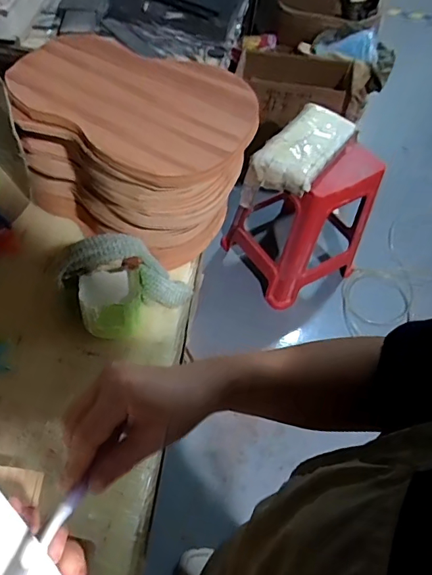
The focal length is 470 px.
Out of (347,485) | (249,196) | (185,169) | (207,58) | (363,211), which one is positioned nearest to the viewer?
(347,485)

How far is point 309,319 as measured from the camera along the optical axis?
179.1 centimetres

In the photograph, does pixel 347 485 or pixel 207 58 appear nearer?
pixel 347 485

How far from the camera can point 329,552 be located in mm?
246

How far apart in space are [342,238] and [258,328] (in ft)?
1.464

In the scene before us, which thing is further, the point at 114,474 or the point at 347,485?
the point at 114,474

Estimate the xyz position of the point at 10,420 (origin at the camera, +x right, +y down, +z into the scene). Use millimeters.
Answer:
(-262, 170, 562)

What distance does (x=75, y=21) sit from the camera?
4.099 ft

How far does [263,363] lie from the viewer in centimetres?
39.9

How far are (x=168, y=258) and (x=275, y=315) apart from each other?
1.139m

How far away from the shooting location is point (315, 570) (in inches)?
9.65

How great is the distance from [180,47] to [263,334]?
1.025 metres

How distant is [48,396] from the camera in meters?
0.593

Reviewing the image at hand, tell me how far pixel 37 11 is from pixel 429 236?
1528mm

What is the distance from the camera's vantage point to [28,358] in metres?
0.608

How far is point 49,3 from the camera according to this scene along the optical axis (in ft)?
4.256

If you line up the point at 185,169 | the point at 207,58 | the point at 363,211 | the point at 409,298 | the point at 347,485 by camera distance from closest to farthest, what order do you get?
the point at 347,485 < the point at 185,169 < the point at 207,58 < the point at 363,211 < the point at 409,298

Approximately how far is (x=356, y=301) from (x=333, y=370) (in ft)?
4.676

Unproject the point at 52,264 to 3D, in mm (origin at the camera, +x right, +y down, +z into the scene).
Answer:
(-246, -34, 694)

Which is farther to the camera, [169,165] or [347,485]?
[169,165]

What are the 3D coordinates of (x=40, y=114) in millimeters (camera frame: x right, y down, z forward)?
(-226, -221, 614)

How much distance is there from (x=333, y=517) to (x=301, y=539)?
24mm

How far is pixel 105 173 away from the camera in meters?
0.604
